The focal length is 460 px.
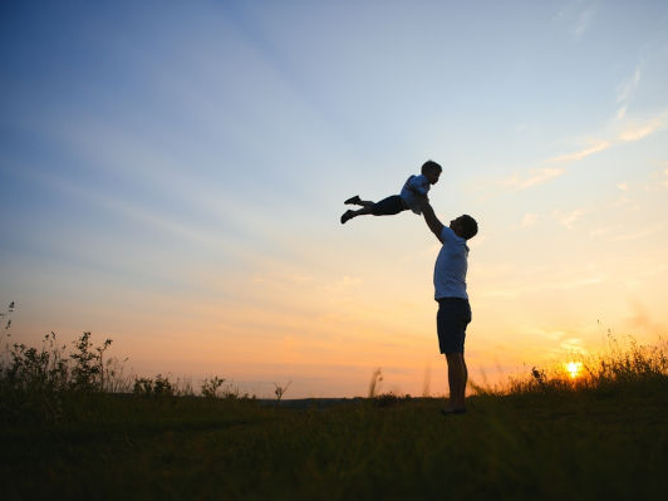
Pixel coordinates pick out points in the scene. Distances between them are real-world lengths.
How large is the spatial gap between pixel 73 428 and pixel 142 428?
0.83 metres

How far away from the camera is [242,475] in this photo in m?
3.46

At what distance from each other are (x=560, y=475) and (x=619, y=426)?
2.55 m

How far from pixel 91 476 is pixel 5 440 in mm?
2484

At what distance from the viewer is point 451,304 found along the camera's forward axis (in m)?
5.96

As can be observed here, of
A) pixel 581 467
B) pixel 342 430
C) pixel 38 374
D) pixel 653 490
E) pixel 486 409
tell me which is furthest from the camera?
pixel 38 374

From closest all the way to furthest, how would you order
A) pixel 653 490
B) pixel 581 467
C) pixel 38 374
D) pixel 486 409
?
pixel 653 490
pixel 581 467
pixel 486 409
pixel 38 374

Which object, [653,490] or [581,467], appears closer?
[653,490]

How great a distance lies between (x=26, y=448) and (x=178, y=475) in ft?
8.42

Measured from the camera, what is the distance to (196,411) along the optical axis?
813 centimetres

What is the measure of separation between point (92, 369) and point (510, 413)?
22.9 feet

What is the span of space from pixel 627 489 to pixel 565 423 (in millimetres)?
2816

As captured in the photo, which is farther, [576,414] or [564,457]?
[576,414]

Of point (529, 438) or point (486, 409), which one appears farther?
point (486, 409)

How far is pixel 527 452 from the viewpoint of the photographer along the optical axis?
2.70 meters

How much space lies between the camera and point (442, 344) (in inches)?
232

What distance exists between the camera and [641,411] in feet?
16.9

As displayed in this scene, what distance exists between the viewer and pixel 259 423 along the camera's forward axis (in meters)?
7.03

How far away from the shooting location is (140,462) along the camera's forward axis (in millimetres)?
4301

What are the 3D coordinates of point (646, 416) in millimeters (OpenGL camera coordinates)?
(3313, -1760, -4737)

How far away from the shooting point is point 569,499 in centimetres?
196

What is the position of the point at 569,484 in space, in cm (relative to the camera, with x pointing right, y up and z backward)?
(111, -110, -211)

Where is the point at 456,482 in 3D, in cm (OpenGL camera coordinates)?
(67, -127, -248)
